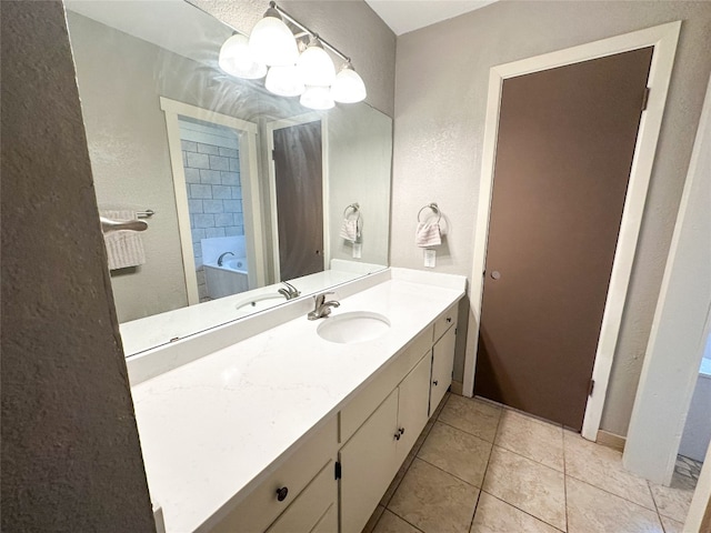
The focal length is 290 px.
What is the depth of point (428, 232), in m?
1.88
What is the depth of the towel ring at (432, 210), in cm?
187.3
